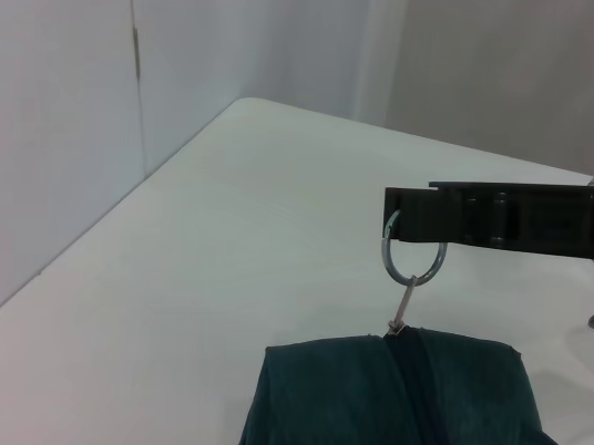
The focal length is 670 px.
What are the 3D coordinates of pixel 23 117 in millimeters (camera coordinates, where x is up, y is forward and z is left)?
(71, 461, 185)

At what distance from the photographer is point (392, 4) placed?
1.33 metres

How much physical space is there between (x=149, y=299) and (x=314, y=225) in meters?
0.18

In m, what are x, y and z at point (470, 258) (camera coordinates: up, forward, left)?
(-0.033, 0.611, -0.156)

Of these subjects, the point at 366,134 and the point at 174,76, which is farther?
the point at 366,134

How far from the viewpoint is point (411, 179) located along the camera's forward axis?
2.340 feet

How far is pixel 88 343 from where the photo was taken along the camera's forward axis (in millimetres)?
489

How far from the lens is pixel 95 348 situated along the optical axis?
1.593ft

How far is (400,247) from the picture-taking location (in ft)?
2.02

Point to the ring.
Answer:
(413, 260)

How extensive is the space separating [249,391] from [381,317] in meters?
0.13

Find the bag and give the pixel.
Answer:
(308, 436)

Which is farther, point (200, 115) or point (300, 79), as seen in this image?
point (300, 79)

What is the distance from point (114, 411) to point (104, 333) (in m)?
0.07

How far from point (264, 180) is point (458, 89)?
89.9cm

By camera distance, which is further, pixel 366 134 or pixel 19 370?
pixel 366 134

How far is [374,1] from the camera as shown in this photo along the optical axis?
3.967 feet

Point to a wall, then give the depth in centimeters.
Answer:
[43, 115], 48.0 centimeters

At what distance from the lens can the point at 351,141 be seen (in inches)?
30.23

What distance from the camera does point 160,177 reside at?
669 millimetres
